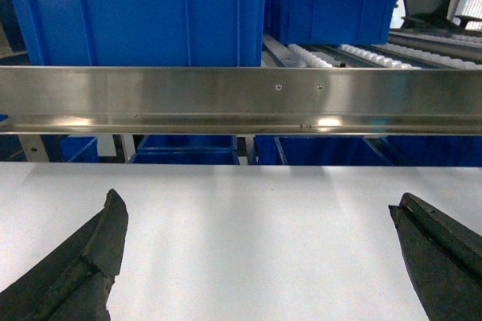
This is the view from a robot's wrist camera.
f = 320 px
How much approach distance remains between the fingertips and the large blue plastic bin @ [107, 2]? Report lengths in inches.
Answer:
Roughly 14.5 in.
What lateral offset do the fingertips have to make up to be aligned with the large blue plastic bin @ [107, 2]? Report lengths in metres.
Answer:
That's 0.169 m left.
